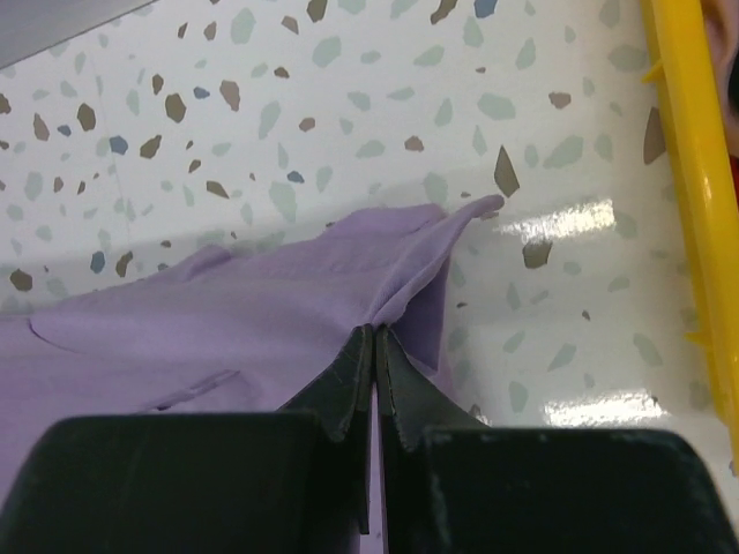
> What depth does the camera see the spot at pixel 15,417 at?
(A) 175 mm
(B) 95 mm
(C) 320 mm
(C) 320 mm
> What depth does the camera see the spot at pixel 251,305 at?
(A) 154 mm
(B) 253 mm
(B) 253 mm
> What depth does the camera see the spot at pixel 706,142 at?
(A) 166 mm
(B) 350 mm
(A) 166 mm
> What depth does the camera see the spot at pixel 14,261 at?
(A) 229 mm
(B) 330 mm
(B) 330 mm
> What depth does the camera see the spot at pixel 418,32 at?
(A) 135 mm
(B) 40 mm
(C) 250 mm
(D) 73 mm
(C) 250 mm
